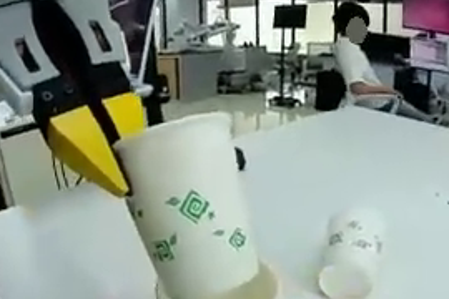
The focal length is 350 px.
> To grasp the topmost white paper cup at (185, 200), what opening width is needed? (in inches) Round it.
For the topmost white paper cup at (185, 200), the width is 2 inches.
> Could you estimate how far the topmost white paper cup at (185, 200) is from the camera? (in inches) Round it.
In camera coordinates, the topmost white paper cup at (185, 200) has a depth of 6 inches.
